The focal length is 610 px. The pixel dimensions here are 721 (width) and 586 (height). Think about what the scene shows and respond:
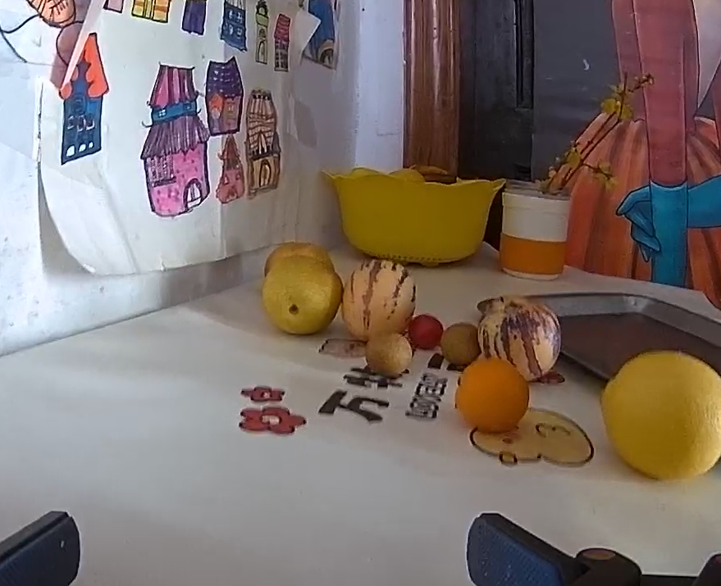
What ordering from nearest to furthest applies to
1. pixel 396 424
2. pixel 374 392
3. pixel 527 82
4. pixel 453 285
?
pixel 396 424, pixel 374 392, pixel 453 285, pixel 527 82

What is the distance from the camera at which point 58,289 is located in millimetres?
324

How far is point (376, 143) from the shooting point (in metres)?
0.84

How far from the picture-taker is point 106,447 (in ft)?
0.71

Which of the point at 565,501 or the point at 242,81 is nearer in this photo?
the point at 565,501

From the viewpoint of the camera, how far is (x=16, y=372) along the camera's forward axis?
0.795 ft

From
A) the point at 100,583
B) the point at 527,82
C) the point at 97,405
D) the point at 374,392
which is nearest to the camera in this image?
the point at 100,583

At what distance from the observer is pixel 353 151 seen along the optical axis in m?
0.83

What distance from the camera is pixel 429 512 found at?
8.23 inches

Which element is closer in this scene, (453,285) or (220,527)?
(220,527)

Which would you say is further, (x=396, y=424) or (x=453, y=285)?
(x=453, y=285)

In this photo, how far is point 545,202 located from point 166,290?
424 mm

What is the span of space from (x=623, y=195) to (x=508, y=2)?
379 mm

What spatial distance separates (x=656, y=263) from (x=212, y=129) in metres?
0.83

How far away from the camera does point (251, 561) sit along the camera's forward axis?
17.2 centimetres

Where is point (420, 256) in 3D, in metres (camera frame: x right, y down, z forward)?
(0.067, -0.042, 0.676)

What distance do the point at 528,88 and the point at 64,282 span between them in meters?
0.86

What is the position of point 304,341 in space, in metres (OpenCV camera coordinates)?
(-0.036, 0.031, 0.394)

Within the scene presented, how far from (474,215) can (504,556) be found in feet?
1.91

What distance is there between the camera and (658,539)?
0.640ft

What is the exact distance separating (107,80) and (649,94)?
902 mm

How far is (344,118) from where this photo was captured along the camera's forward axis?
0.79 m

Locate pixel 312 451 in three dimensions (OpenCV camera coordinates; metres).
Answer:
(-0.020, 0.066, 0.249)
